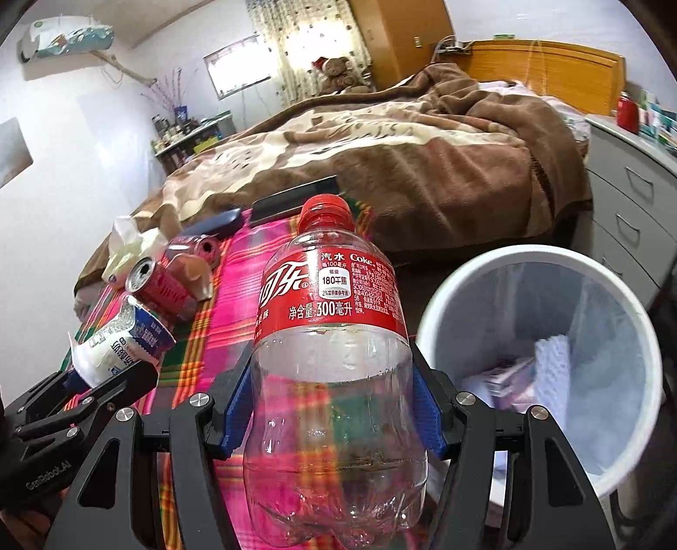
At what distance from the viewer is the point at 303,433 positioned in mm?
63

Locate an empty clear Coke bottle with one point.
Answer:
(331, 335)

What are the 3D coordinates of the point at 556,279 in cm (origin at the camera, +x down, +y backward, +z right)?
(0.3, -21.3, 22.7)

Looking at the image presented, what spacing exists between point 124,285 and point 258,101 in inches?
93.80

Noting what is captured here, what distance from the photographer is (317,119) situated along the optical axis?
1218 mm

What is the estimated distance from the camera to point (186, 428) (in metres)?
0.06

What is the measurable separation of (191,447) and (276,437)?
25mm

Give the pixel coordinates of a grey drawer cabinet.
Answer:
(633, 187)

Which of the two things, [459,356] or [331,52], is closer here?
[459,356]

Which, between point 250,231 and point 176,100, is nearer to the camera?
point 250,231

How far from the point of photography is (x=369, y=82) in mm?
2011

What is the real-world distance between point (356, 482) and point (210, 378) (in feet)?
0.68

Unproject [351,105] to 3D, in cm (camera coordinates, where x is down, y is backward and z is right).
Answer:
(-91.7, -125.1, 7.6)

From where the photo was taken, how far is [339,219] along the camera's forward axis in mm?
134

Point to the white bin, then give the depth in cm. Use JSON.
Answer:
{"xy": [554, 265], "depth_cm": 20.9}

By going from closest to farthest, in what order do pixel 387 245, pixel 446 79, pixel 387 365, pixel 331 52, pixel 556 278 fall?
1. pixel 387 365
2. pixel 556 278
3. pixel 387 245
4. pixel 446 79
5. pixel 331 52

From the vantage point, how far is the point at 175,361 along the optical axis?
0.24 meters

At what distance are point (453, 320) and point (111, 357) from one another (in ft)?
0.84

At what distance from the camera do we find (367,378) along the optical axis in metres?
0.07

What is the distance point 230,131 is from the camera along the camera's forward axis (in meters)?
2.09
